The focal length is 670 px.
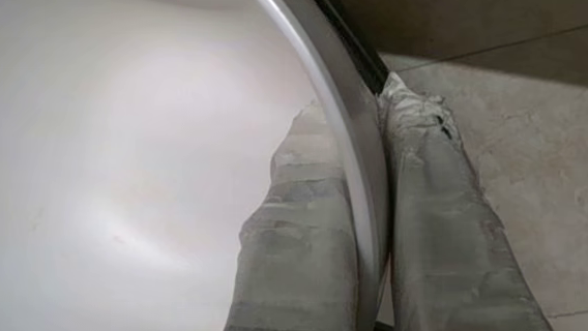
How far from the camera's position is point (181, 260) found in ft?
0.573

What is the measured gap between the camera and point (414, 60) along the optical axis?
2.548 feet

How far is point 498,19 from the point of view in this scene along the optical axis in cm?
73.4

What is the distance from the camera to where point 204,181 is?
0.550 feet

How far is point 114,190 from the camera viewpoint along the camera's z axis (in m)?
0.173

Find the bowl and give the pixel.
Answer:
(61, 166)

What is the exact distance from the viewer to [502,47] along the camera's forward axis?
2.428 ft

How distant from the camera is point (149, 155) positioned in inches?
6.70

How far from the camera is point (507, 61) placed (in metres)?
0.742
